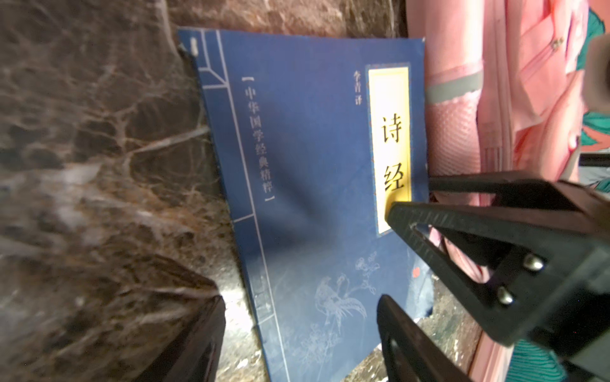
Along the gripper's axis, how far is the blue book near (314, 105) ahead of the jaws, in cm?

4.7 cm ahead.

For alignment with the blue book, what lateral step should the arm take, in cm?

It's 0.9 cm to the right.

Along the gripper frame's vertical axis, how far is the blue book from where the gripper points, in cm?

Offset is 7.3 cm up.

